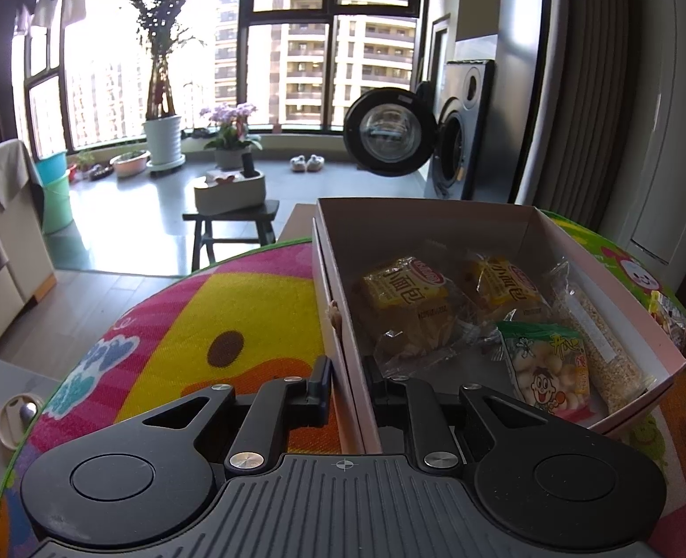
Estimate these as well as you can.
how far apart the spot at pixel column 390, row 267 and the spot at pixel column 255, row 84
Give it in inches. Round it.
~104 inches
how far apart the spot at pixel column 432, row 522 and the spot at pixel column 549, row 224
Give it in inches. Round it.
~10 inches
how far apart the spot at pixel column 470, row 142 and the spot at pixel column 378, row 404
Give it in inches. Round it.
~52 inches
Give the depth of the spot at pixel column 255, row 84 relative to the camera. Give it in inches. Round it.
~88 inches
14 inches — is the spot at pixel column 549, row 224 closer than that to the camera? True or false?
true
